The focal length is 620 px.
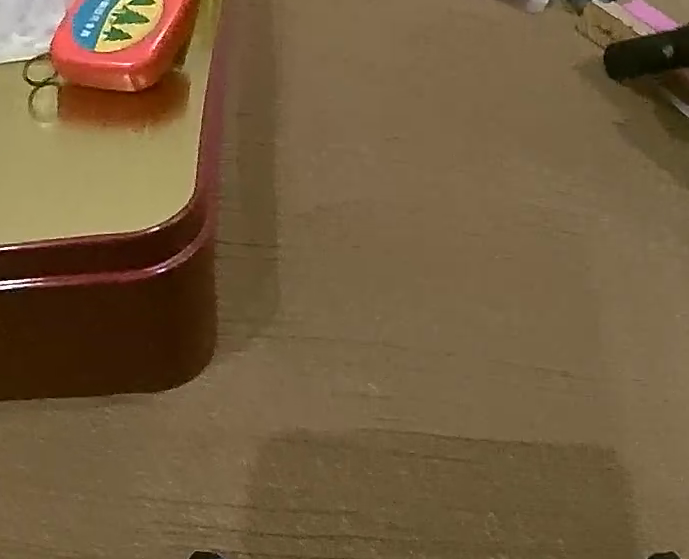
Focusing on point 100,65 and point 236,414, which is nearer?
point 236,414

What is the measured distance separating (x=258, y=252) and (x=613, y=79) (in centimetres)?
20.6

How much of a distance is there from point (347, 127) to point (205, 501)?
144 millimetres

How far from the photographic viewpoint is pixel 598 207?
0.731ft

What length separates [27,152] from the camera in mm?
202

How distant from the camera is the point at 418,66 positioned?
0.852 ft

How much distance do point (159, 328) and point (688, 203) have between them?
0.220 metres

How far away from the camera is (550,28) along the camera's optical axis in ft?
1.011

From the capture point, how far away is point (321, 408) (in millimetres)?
159

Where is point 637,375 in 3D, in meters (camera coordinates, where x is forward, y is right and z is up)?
(0.179, 0.093, -0.029)

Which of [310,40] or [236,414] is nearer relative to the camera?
[236,414]

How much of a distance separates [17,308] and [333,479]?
8.6 cm

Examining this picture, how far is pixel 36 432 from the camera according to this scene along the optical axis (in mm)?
145

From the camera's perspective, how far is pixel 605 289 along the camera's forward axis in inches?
7.81

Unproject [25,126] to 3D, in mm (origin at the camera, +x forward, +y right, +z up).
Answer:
(209, -122, 63)

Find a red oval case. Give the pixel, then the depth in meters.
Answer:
[126,24], 0.195 meters

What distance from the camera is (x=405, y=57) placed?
263mm

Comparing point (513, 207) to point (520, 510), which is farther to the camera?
point (513, 207)
